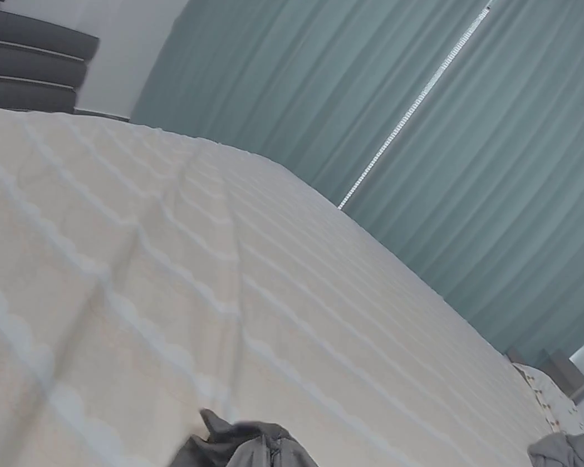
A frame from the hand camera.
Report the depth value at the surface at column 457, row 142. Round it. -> 5 ft
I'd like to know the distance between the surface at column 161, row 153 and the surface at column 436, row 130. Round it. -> 5 ft
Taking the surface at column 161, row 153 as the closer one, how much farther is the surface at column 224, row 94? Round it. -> 4 ft
